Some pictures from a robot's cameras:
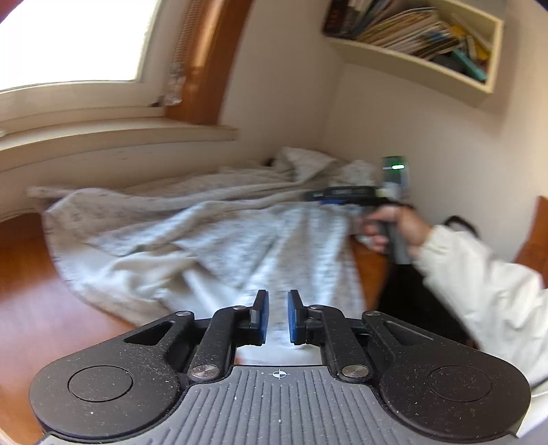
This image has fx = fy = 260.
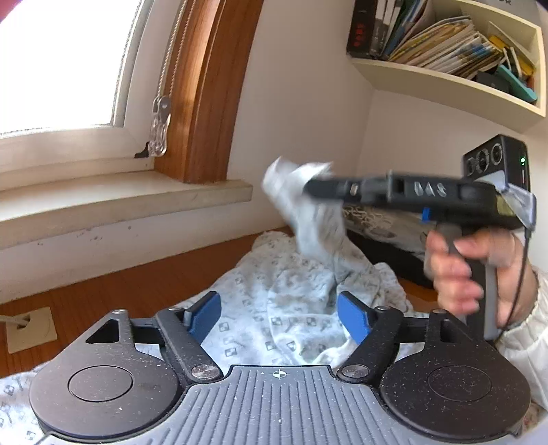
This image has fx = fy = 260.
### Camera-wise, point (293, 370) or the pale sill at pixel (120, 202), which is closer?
point (293, 370)

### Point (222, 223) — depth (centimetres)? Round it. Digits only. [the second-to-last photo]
35

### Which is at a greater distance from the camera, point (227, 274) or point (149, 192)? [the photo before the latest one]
point (149, 192)

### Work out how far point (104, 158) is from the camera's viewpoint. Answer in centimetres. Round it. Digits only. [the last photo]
31

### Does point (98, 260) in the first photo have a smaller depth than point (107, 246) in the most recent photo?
yes

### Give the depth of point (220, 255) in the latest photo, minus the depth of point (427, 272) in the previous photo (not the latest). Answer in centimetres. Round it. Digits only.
7

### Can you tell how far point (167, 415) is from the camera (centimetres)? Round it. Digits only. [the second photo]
4

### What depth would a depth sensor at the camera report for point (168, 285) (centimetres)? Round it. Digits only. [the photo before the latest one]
23

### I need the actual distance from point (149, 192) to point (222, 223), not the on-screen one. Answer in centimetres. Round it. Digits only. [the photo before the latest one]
14

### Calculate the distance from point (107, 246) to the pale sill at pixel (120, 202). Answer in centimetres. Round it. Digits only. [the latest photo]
8

